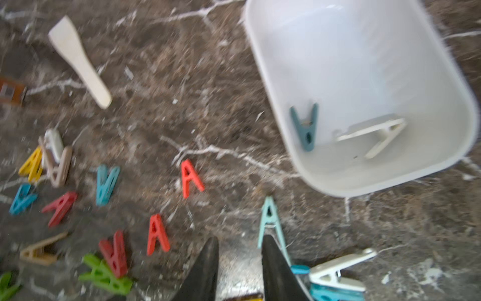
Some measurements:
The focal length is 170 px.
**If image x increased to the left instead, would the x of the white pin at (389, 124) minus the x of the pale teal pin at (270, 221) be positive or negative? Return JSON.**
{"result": "negative"}

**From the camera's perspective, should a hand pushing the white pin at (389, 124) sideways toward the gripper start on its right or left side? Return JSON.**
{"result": "right"}

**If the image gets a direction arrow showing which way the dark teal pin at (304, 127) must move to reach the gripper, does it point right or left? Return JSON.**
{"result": "left"}

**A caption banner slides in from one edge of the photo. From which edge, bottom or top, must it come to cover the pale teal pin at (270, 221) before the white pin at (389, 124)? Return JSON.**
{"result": "bottom"}

